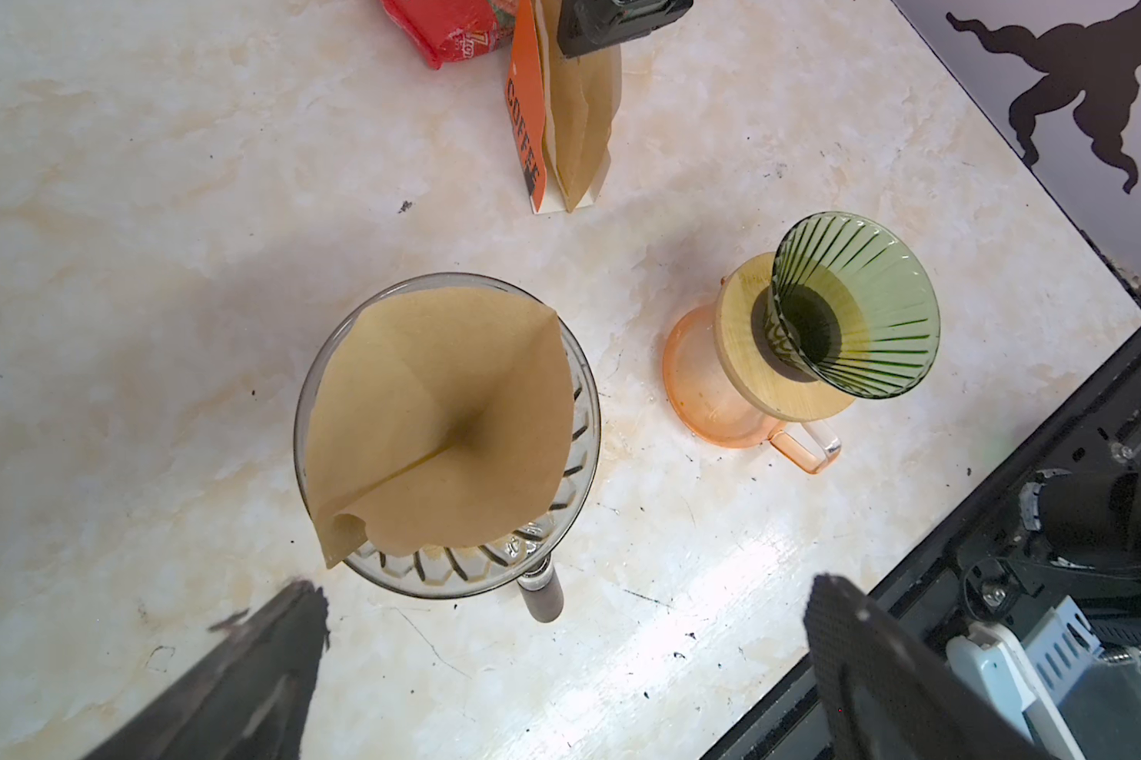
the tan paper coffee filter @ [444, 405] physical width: 9.3 cm.
